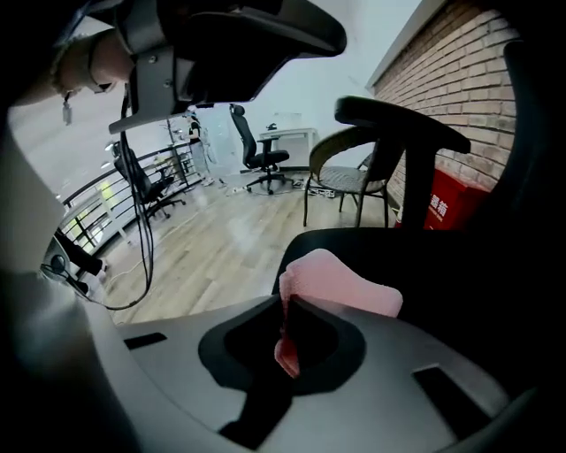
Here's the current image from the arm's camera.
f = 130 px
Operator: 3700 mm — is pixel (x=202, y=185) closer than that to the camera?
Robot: yes
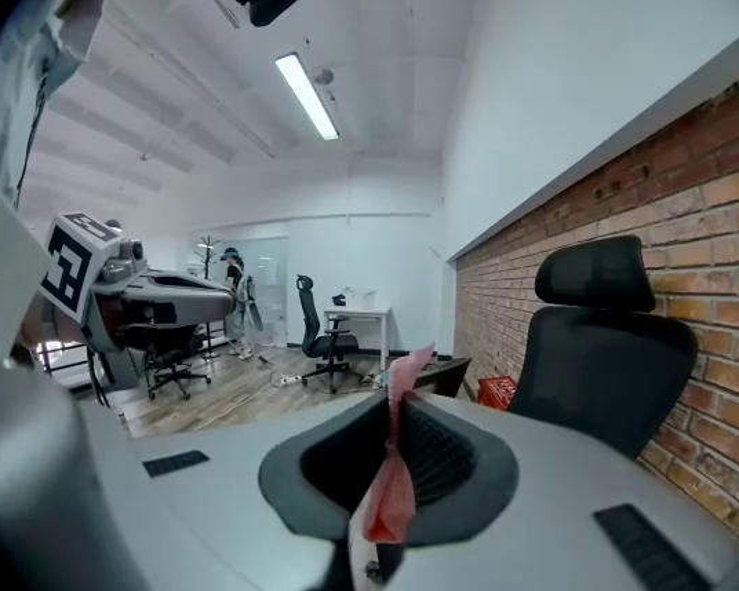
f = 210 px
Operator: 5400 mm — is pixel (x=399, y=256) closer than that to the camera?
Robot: yes
